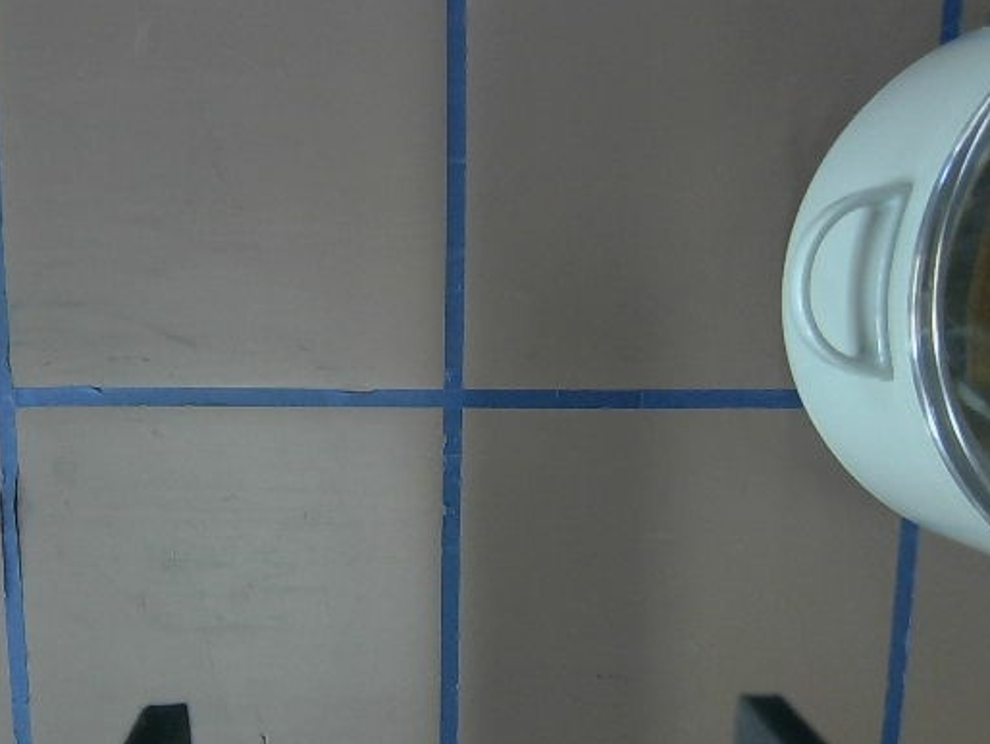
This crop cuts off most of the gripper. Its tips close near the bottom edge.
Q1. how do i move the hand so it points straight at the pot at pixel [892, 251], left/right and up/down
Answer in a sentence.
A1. In the plane normal to the approach direction, the tool must move to align with the pot at pixel [892, 251] by 17.4 cm to the right and 9.4 cm up.

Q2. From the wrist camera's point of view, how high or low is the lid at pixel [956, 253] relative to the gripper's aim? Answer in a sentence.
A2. In end-effector coordinates, the vertical delta from the gripper's pointing axis to the lid at pixel [956, 253] is 9.3 cm up.

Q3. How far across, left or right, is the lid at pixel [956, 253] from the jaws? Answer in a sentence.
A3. For the fingers to line up with the lid at pixel [956, 253], the hand should shift 19.1 cm to the right.

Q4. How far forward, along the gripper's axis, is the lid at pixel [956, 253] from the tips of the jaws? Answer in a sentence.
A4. The along-axis distance from the fingertips to the lid at pixel [956, 253] works out to 16.7 cm.

